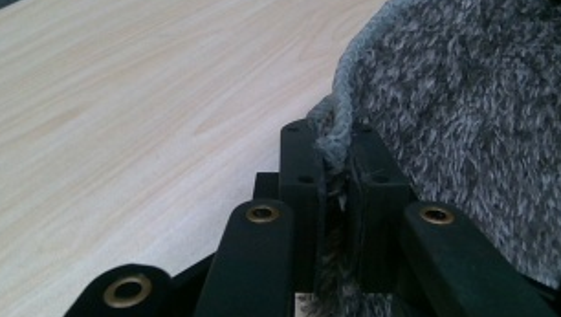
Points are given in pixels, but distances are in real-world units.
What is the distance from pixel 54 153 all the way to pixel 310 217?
0.562ft

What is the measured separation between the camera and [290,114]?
0.208m

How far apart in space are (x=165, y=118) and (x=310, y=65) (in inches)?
3.35

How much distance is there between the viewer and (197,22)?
247 millimetres

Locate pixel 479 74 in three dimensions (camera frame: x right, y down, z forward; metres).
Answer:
(0.063, -0.027, 0.123)

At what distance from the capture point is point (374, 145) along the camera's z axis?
0.091 meters

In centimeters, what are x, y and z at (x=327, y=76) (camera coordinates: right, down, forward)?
(2.6, -4.6, 22.0)

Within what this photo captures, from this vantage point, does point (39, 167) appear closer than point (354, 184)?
No

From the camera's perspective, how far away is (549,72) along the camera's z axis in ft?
0.416

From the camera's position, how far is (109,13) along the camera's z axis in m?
0.254

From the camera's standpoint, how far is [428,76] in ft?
0.367

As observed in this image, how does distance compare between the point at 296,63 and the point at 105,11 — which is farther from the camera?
the point at 105,11

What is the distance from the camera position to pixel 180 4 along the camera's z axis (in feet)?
0.841

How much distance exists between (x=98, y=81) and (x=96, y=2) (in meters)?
0.072

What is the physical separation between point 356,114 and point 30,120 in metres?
0.190

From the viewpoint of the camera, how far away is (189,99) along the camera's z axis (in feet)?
0.707

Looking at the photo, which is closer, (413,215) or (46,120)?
(413,215)
